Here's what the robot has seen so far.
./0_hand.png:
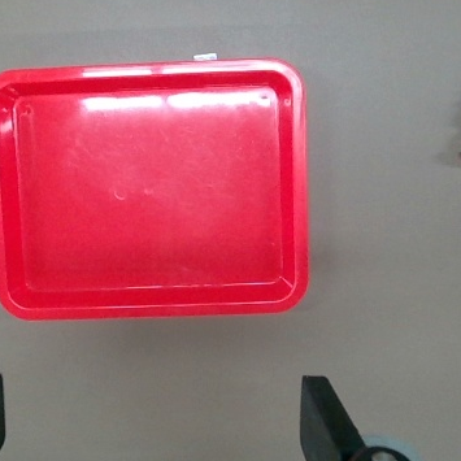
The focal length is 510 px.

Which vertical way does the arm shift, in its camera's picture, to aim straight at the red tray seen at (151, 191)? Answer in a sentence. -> Shift up, then it points at the red tray seen at (151, 191).
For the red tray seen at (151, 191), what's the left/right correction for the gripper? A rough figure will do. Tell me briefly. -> Maybe 3 cm left.
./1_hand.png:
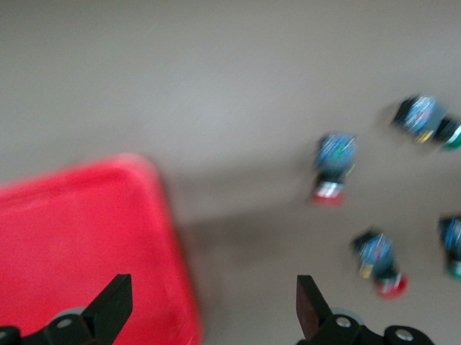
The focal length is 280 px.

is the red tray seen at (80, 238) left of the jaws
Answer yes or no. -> yes
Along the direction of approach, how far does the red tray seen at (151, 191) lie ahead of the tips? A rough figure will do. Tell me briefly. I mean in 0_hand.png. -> Roughly 40 cm ahead of the tips.
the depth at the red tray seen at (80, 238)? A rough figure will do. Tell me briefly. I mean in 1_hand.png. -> 35 cm or so.
